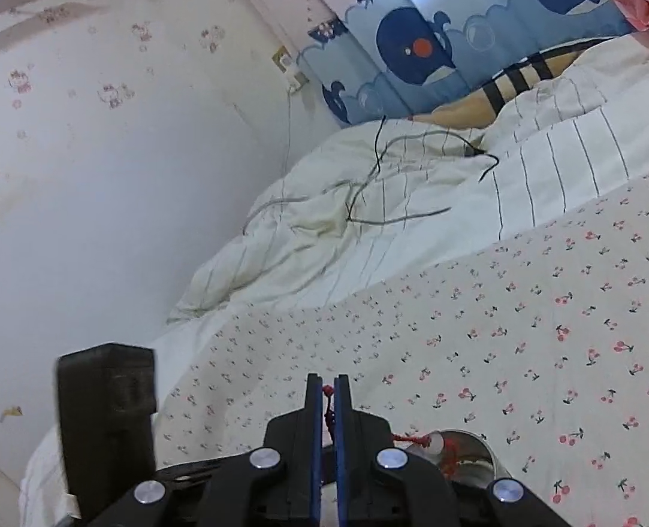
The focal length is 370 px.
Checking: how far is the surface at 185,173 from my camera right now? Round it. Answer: around 105 centimeters
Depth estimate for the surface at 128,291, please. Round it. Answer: around 84 centimeters
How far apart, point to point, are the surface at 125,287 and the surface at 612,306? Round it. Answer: around 97 centimeters
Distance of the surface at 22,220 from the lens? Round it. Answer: around 70 centimeters
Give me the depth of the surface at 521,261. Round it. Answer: around 39 centimeters
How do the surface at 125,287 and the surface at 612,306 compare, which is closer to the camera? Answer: the surface at 612,306
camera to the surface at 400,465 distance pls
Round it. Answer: around 7 centimeters
